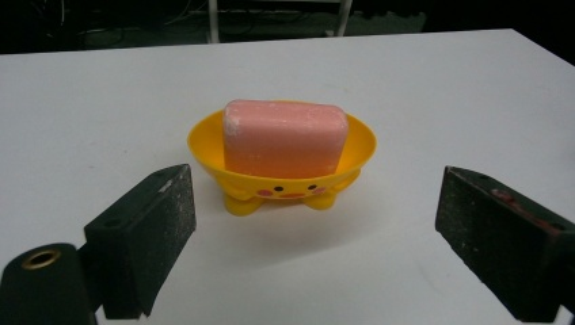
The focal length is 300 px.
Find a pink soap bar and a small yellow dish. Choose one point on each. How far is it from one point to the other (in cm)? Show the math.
Pink soap bar: at (284, 136), depth ≈ 17.6 cm
Small yellow dish: at (248, 190), depth ≈ 18.3 cm
Gap across the image ≈ 4.0 cm
Depth gap = 18.3 - 17.6 = 0.7 cm
Straight-line distance = sqrt(gap across the image^2 + depth gap^2) = sqrt(4.0^2 + 0.7^2) = 4.1 cm
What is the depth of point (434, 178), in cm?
26.9
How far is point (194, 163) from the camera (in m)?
0.244
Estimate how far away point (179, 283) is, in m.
0.182
